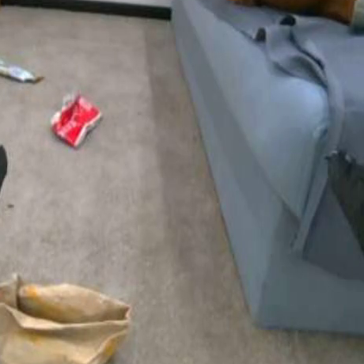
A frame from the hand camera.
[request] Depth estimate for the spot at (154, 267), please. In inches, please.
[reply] around 27.1 inches
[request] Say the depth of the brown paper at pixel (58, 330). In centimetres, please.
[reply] around 50.7 centimetres
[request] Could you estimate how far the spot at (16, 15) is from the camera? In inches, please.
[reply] around 64.7 inches
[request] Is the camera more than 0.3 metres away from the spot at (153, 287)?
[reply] yep
